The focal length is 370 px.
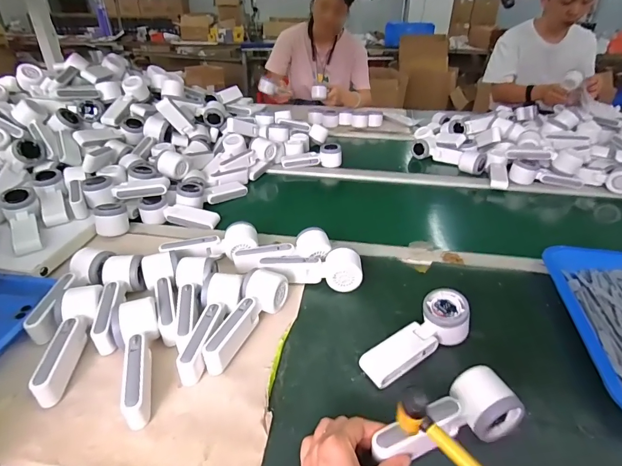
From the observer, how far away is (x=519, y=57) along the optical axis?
1.670m

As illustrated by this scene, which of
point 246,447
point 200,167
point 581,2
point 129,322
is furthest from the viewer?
point 581,2

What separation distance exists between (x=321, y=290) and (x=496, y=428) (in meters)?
0.294

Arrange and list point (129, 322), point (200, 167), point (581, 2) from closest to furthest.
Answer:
point (129, 322) → point (200, 167) → point (581, 2)

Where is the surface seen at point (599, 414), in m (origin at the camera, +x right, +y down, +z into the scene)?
(0.328, 0.206, 0.445)

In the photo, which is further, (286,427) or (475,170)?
(475,170)

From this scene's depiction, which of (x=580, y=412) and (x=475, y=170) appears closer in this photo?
(x=580, y=412)

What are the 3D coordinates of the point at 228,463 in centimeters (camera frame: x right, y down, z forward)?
(-8.5, 23.6, 39.8)

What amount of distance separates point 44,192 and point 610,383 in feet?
3.229

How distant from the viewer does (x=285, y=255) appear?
638 millimetres

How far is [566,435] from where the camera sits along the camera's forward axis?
42.8 cm

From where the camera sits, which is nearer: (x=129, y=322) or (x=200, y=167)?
(x=129, y=322)

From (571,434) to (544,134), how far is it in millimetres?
932

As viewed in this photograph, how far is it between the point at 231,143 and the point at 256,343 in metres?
0.612

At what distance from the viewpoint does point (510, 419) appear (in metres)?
0.419

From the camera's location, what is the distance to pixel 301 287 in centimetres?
62.2

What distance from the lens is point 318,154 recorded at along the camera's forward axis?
103.3 centimetres

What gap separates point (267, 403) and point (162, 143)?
73.0 centimetres

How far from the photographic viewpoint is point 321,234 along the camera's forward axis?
65.5cm

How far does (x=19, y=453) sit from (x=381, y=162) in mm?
1239

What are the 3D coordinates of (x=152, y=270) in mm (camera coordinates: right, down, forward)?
(-251, 58, 593)

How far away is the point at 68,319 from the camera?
0.498m

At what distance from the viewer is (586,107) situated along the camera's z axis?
4.487ft
